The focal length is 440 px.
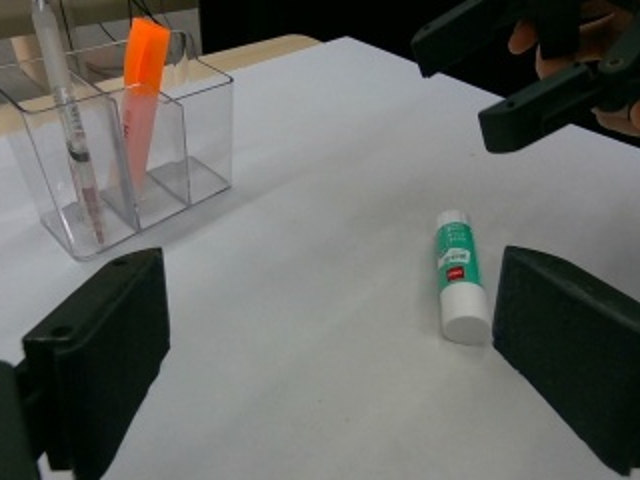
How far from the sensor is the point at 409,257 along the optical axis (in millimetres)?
308

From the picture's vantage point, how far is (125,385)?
76 millimetres

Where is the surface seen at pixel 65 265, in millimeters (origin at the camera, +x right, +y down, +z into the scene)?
(-158, 15, 260)

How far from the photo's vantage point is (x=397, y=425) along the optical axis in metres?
0.216

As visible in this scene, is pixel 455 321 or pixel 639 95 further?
pixel 455 321

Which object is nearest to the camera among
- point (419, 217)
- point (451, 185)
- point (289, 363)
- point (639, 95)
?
point (639, 95)

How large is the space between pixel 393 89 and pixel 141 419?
455 millimetres

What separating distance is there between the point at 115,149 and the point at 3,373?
0.204m

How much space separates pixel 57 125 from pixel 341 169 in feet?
0.748

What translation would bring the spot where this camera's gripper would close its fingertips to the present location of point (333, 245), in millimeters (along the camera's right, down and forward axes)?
(5, -4, 192)

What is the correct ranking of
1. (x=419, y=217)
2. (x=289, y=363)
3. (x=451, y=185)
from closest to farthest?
1. (x=289, y=363)
2. (x=419, y=217)
3. (x=451, y=185)

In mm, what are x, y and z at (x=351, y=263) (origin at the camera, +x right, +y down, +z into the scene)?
(20, 16, 296)

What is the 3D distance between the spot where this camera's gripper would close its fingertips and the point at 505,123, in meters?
0.107

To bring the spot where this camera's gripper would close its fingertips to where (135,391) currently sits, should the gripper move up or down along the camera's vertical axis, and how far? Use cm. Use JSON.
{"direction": "down", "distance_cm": 2.1}

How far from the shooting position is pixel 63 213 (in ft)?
0.769

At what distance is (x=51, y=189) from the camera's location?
22.2cm

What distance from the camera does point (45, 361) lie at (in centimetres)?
6.2

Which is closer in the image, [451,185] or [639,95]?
[639,95]

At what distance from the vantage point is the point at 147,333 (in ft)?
0.281

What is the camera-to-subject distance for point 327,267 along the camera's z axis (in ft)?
0.951

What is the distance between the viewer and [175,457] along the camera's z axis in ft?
0.622

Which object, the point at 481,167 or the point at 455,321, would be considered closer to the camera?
the point at 455,321

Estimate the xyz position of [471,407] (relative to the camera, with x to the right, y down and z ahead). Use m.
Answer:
(0.078, 0.087, 0.228)

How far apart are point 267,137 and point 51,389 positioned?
1.184ft

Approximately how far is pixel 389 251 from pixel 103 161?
0.192 m

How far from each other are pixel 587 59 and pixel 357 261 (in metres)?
0.170

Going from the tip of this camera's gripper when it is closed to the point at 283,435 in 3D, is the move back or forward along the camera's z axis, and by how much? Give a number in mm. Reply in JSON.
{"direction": "forward", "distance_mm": 90}
